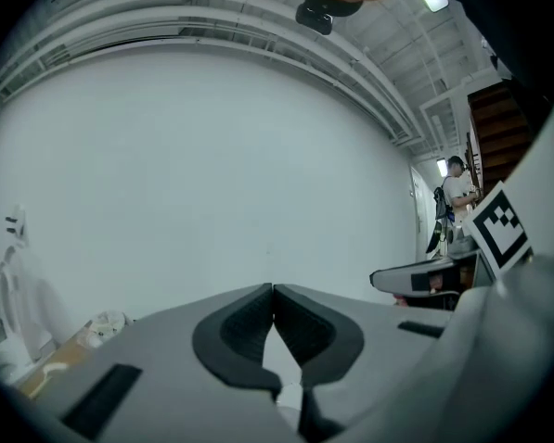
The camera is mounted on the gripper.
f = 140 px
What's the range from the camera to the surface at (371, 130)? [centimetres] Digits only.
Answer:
131
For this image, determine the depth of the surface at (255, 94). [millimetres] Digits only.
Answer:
728
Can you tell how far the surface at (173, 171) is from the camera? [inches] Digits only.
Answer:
21
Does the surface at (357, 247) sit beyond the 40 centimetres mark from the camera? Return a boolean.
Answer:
True
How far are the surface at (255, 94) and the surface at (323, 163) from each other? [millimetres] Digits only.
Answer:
662
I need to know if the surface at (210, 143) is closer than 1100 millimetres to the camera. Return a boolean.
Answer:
True
